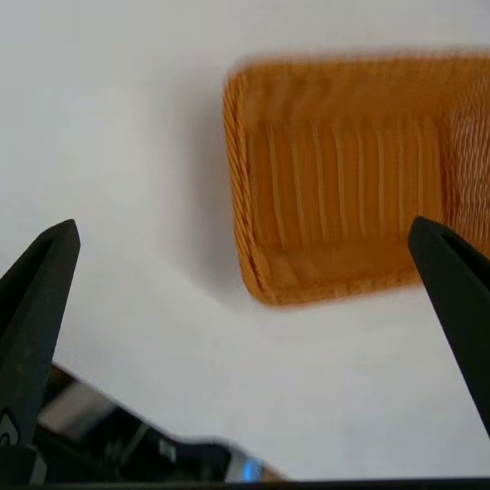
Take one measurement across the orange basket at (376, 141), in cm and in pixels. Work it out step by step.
Real size ≈ 19.0 cm
Opposite edges: (373, 58), (393, 286)
Size in the image = √((393 − 373)² + (286 − 58)²) = 229 px
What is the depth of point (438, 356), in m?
0.493
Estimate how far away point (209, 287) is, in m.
0.421
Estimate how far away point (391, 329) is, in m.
0.476
